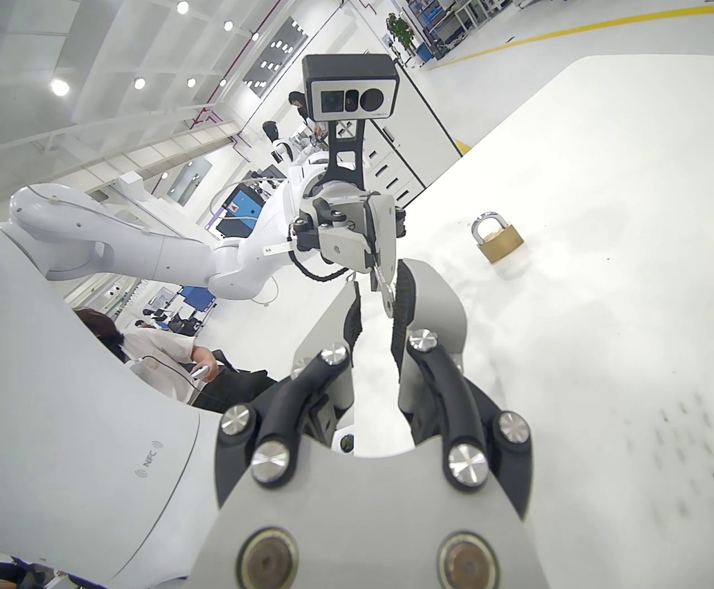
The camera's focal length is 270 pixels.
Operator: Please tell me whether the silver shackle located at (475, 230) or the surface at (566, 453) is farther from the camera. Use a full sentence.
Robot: Comparing how far the silver shackle located at (475, 230) and the surface at (566, 453) are from the camera, the farther is the silver shackle located at (475, 230).
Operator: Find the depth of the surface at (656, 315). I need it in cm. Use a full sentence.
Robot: From where the picture was taken, the surface at (656, 315) is about 17.8cm away.
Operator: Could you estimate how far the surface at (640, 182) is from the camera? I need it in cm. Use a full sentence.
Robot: The camera sees the surface at (640, 182) at a depth of 24.4cm.
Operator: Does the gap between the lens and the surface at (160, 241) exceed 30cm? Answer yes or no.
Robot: yes
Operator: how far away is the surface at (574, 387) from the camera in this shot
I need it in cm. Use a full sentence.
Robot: The photo places the surface at (574, 387) at a depth of 18.9cm.
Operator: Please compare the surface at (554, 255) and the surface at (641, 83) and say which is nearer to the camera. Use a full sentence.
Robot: Between the surface at (554, 255) and the surface at (641, 83), the one closer to the camera is the surface at (554, 255).
